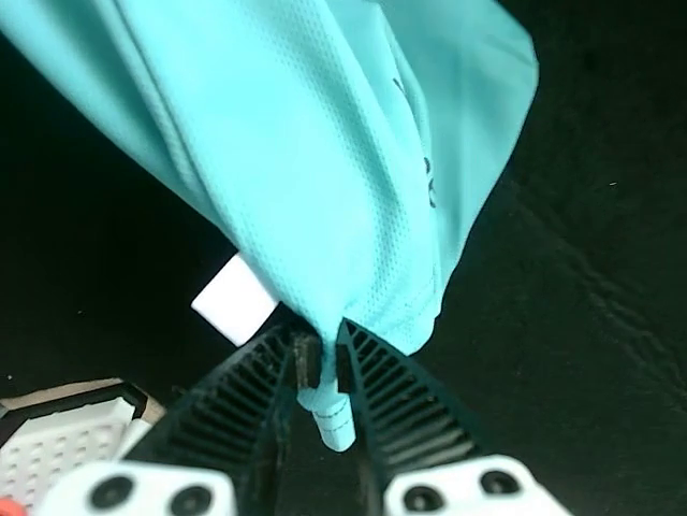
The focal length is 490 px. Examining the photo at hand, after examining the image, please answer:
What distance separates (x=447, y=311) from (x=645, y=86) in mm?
141

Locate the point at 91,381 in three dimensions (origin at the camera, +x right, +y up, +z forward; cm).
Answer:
(-12.2, -6.4, 24.2)

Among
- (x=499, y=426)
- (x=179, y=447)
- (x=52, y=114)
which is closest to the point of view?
(x=179, y=447)

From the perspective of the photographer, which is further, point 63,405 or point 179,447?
point 63,405

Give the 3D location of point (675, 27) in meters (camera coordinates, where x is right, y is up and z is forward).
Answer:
(0.156, 0.104, 0.224)

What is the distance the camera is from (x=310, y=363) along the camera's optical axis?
0.122m

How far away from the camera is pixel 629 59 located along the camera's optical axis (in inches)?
8.88

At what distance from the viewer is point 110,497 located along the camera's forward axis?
2.81 inches

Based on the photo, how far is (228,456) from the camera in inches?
3.32

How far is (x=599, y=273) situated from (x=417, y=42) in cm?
15.3

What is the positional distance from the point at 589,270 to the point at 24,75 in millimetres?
277

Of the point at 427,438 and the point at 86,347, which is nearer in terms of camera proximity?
the point at 427,438

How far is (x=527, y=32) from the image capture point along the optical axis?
217 millimetres

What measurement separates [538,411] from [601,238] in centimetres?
10.1

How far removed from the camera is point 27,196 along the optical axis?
21.5 cm

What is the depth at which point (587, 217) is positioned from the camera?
24.4 centimetres

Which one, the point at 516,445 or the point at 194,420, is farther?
the point at 516,445

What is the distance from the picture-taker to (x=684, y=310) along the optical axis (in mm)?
265

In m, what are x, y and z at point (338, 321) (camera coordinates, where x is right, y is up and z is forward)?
(0.000, -0.019, 0.132)

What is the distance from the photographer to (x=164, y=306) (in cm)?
23.6

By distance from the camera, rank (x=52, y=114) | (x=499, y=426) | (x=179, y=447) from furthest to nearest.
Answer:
(x=499, y=426) → (x=52, y=114) → (x=179, y=447)

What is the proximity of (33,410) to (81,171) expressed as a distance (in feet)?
0.405

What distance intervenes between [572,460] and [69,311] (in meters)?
0.285
